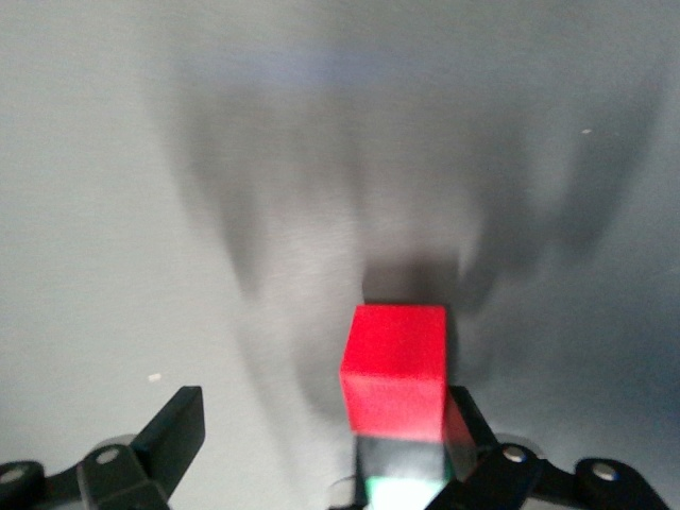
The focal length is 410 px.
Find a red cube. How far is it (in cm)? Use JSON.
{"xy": [393, 369], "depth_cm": 13.3}
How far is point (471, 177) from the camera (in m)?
0.137
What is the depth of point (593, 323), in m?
0.162
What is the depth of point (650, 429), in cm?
18.8
